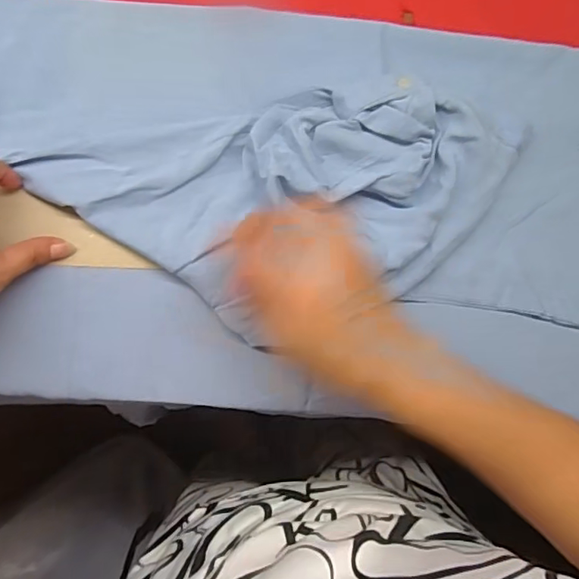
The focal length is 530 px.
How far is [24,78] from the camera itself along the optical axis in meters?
0.382

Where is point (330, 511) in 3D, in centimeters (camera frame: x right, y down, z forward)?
(2.5, 14.1, 34.5)

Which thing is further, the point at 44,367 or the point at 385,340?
the point at 44,367

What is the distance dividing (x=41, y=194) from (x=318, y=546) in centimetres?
29.4

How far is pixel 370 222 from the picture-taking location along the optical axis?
39.8cm

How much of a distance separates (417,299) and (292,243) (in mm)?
125

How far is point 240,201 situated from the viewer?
39.2 cm

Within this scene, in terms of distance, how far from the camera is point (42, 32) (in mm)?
383

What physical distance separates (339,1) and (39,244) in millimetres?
346

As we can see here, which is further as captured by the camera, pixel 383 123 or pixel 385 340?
pixel 383 123

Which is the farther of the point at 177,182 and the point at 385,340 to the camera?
the point at 177,182

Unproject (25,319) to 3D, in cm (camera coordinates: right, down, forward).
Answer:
(-19.1, 2.1, 37.9)

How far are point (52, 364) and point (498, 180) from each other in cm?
35.9

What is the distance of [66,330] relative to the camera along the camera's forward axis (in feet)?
1.262

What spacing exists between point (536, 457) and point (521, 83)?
0.291 meters

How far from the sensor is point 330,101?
1.313 feet

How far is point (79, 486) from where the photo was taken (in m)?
0.952

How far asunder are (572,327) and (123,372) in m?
0.343

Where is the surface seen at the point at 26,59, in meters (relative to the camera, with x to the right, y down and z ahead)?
(-0.195, -0.170, 0.383)

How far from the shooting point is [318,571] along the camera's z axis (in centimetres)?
25.8

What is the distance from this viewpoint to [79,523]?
922 mm
